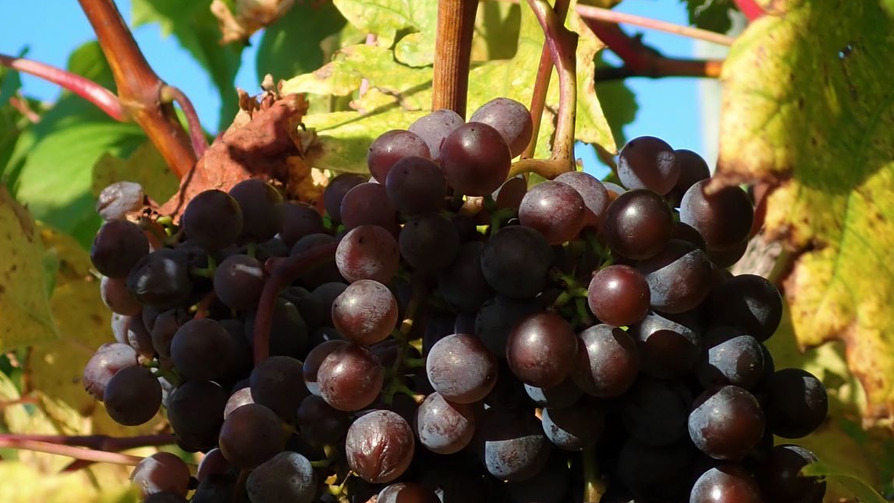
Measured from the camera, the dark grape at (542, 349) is 0.370 m away.
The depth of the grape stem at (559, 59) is 0.429 m.
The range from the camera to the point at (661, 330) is 0.386 m.
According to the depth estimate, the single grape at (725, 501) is 0.381 m from the camera.
